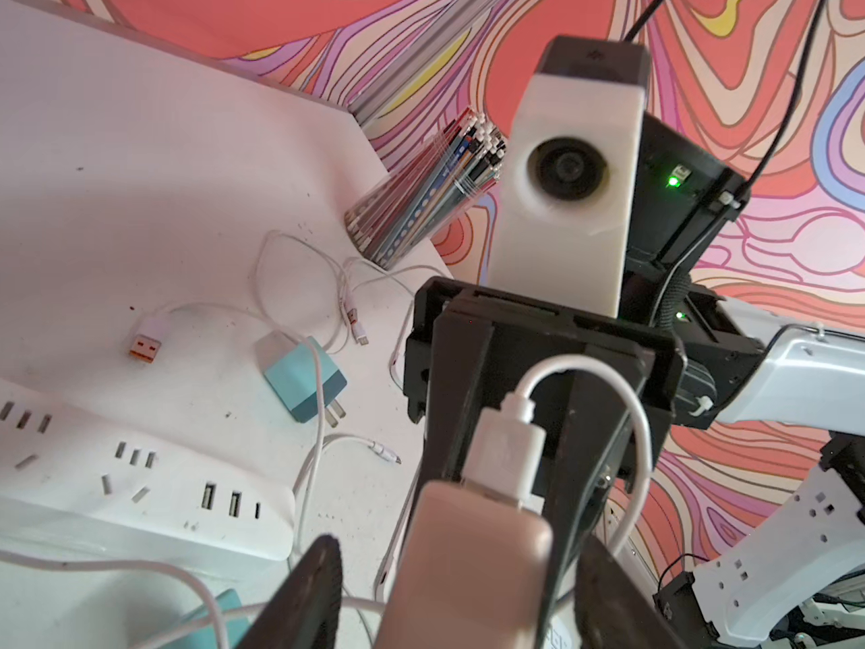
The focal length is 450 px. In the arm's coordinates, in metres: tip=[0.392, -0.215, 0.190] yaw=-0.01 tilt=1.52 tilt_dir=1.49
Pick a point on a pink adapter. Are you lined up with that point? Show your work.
Pink adapter: pixel (461, 600)
Going straight down, the gripper lands at: (453, 559)
Error right in the image: about -0.004 m
Error up in the image: about -0.011 m
Image right, in the arm's axes = (cos(yaw), sin(yaw)) = (cos(-0.01), sin(-0.01)) = (1.000, -0.010)
Image up, in the arm's axes = (-sin(yaw), cos(yaw)) = (0.010, 1.000)
Move = error right * image right + error up * image up = -0.004 * (1.000, -0.010) + (-0.011) * (0.010, 1.000) = (-0.004, -0.011) m
Target = tip + move = (0.392, -0.215) + (-0.004, -0.011) = (0.388, -0.226) m
Length of the move = sqrt((-0.004)^2 + (-0.011)^2) = 0.012 m
Lined up (within 0.02 m)? 0.012 < 0.02, so yes
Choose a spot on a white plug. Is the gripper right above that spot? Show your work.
White plug: pixel (503, 452)
Going straight down, the gripper lands at: (453, 559)
Error right in the image: about -0.007 m (measured parallel to the ground, though from here the point appears right of the landing spot)
Error up in the image: about 0.012 m
Image right, in the arm's axes = (cos(yaw), sin(yaw)) = (cos(-0.01), sin(-0.01)) = (1.000, -0.010)
Image up, in the arm's axes = (-sin(yaw), cos(yaw)) = (0.010, 1.000)
Move = error right * image right + error up * image up = -0.007 * (1.000, -0.010) + 0.012 * (0.010, 1.000) = (-0.007, 0.012) m
Target = tip + move = (0.392, -0.215) + (-0.007, 0.012) = (0.385, -0.203) m
Length of the move = sqrt((-0.007)^2 + 0.012^2) = 0.014 m
Lined up (within 0.02 m)? 0.014 < 0.02, so yes
